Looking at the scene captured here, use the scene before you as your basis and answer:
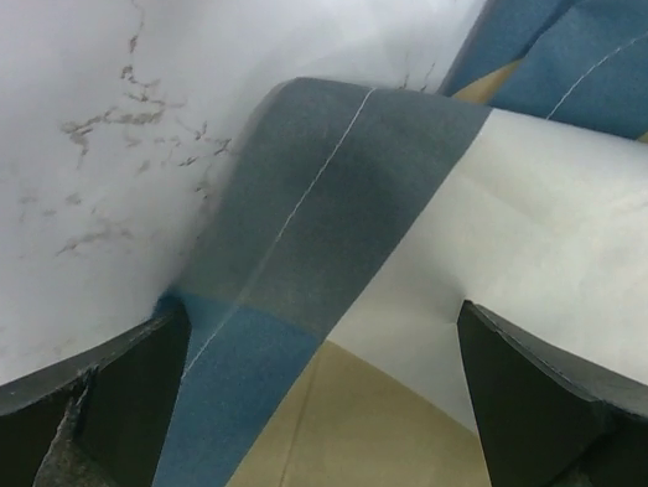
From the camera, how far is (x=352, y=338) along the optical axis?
0.154 m

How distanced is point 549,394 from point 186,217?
102mm

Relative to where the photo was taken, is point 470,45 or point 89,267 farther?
point 470,45

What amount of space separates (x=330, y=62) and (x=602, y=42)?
0.094 m

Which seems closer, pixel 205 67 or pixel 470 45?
pixel 205 67

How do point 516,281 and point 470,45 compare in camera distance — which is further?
point 470,45

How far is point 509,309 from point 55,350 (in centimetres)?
13.5

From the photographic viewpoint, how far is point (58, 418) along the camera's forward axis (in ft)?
0.264

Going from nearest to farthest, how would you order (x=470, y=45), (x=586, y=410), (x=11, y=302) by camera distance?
(x=586, y=410)
(x=11, y=302)
(x=470, y=45)

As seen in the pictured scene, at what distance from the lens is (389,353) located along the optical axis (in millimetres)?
156

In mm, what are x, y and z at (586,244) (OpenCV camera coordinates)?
(83, 0, 153)

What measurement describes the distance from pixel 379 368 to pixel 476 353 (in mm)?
35

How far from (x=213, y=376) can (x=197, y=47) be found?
0.314ft

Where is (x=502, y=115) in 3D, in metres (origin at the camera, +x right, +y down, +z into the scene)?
(0.053, -0.038, 0.145)

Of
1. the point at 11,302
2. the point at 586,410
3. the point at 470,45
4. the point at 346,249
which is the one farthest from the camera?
the point at 470,45

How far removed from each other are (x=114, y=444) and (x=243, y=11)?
0.108 metres

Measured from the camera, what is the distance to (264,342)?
15.2 centimetres

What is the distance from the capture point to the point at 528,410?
0.321 feet

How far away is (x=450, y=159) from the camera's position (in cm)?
14.4

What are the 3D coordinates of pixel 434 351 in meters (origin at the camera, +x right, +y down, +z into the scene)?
(0.036, 0.035, 0.156)

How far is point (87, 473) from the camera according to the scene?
90mm

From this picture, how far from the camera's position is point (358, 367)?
156 mm

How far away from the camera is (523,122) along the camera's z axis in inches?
5.76
